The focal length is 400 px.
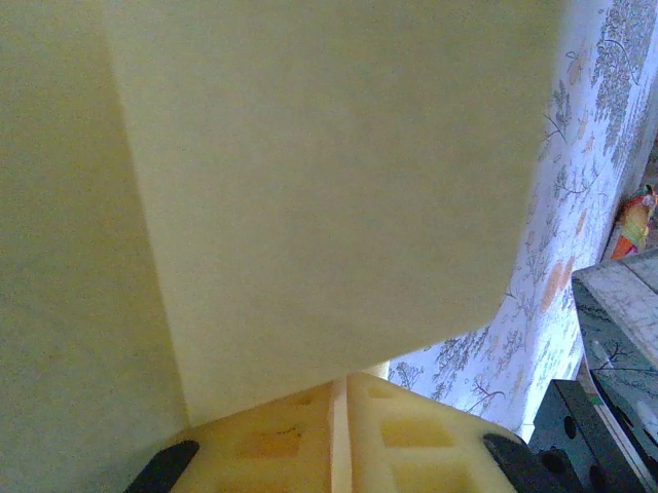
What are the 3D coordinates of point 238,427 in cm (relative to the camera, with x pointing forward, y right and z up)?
(6.8, -1.6, -3.1)

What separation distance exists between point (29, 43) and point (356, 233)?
6.2 cm

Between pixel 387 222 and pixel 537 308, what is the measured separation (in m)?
0.196

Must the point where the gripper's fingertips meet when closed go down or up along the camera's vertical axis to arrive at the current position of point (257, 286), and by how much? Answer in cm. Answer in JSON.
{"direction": "up", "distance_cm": 2.7}

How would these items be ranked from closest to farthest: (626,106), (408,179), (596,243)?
1. (408,179)
2. (626,106)
3. (596,243)

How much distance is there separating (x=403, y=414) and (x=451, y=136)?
0.073 metres

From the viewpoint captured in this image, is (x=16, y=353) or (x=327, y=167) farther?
(x=327, y=167)

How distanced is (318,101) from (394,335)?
0.224ft

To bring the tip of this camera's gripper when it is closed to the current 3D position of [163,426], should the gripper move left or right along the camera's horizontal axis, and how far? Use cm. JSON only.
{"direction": "left", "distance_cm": 2.9}

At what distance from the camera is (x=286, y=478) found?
0.189 feet

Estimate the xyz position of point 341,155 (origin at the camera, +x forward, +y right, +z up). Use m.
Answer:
(0.078, 0.002, 0.018)

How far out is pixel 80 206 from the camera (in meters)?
0.047

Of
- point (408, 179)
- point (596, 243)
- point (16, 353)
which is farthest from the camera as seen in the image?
point (596, 243)

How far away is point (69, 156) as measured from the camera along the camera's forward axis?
0.045 m

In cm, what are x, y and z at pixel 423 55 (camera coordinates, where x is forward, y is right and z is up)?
(8.9, 2.0, 4.3)

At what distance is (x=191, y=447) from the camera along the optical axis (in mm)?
62

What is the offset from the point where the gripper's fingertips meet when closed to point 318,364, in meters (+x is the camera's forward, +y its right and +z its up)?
(-0.005, -0.005, 0.008)

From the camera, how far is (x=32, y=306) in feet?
0.151

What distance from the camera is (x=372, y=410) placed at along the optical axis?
7.2 cm

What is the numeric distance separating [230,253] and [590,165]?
10.52 inches

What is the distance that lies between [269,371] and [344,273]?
2.6 centimetres

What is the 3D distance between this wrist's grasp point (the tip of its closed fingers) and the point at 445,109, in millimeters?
75

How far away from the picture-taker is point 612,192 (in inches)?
13.76

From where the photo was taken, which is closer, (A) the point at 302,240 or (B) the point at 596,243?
(A) the point at 302,240

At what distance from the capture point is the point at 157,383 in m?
0.061

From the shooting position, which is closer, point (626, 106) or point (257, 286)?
point (257, 286)

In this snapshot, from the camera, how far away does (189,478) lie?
55mm
